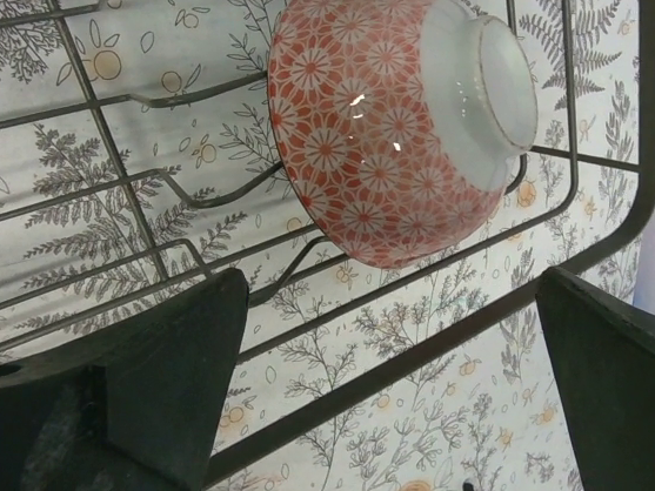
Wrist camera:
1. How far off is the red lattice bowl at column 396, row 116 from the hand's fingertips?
1.9 in
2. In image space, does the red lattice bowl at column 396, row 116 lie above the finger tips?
yes
